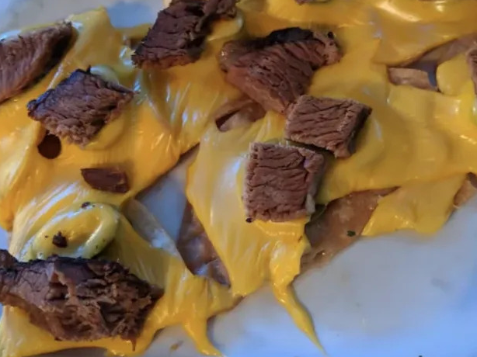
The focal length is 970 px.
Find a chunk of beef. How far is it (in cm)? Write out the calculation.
Location: (277, 64)
Opposite edges: (226, 77), (339, 49)
Apparent size = √((339 - 226)² + (77 - 49)²) = 116 px
Actual size ≈ 4.8 cm
Depth = focal length · actual size / apparent size = 970 · 4.8 / 116 = 40.1 cm
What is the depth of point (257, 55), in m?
0.40
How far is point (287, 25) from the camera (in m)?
0.42
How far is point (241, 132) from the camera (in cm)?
40.4
